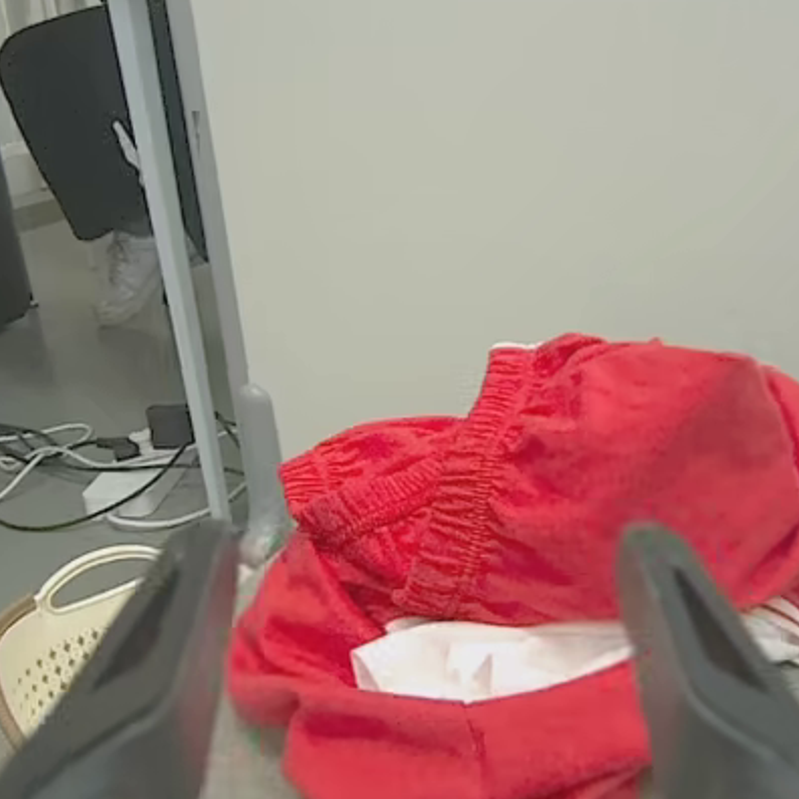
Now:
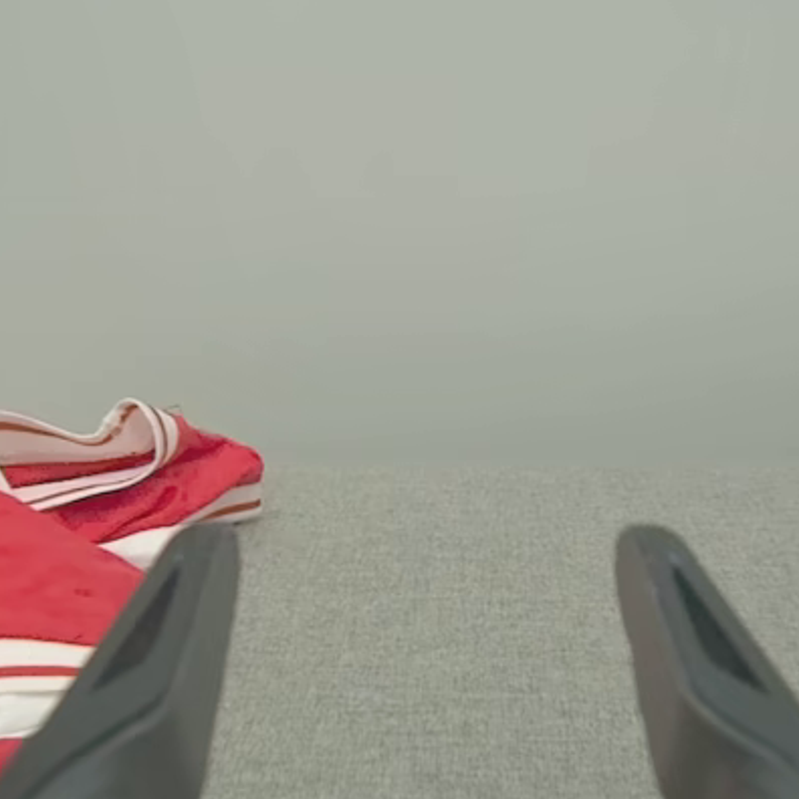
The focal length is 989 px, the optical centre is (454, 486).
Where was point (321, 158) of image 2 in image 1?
out of view
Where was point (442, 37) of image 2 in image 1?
out of view
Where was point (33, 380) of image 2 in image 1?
hidden
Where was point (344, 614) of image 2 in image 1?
out of view
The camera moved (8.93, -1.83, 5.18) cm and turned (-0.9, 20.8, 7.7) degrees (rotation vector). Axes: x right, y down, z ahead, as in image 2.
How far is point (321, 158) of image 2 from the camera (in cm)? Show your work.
Same point in image 1: out of view, so can't triangulate
Estimated depth ≈ 67.1 cm
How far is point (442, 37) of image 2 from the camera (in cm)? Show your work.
Same point in image 1: out of view, so can't triangulate
Estimated depth ≈ 63.1 cm
